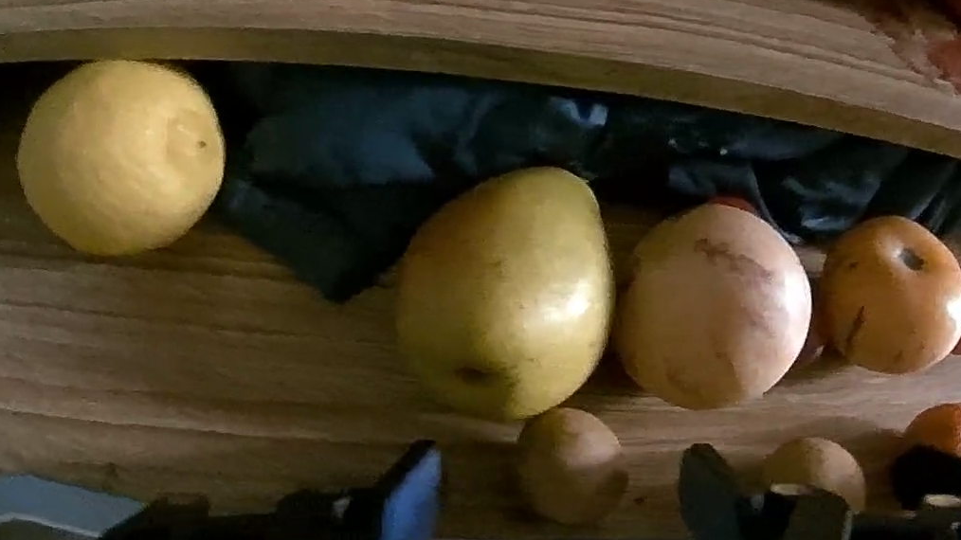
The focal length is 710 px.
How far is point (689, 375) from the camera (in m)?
0.16
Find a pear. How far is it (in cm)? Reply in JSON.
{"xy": [506, 291], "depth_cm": 14.4}
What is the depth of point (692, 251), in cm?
16.1
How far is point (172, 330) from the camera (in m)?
0.17
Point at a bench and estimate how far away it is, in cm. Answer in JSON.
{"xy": [37, 352], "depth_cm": 16.0}
